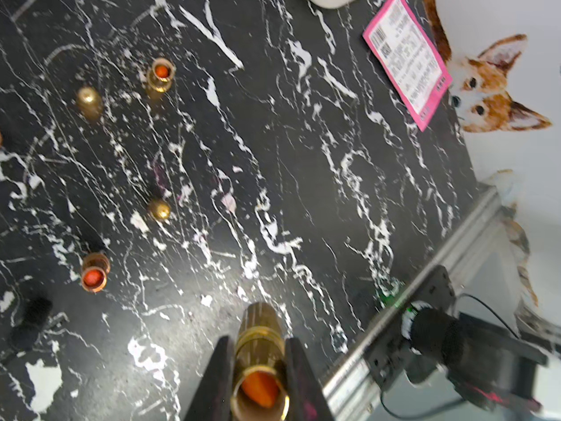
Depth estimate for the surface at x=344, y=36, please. ~14.9 inches
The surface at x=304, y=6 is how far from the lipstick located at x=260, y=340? ~14.4 inches
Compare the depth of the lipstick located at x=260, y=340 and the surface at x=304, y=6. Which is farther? The surface at x=304, y=6
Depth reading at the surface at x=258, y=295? ~13.7 inches
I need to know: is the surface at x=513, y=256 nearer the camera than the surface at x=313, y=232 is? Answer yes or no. No
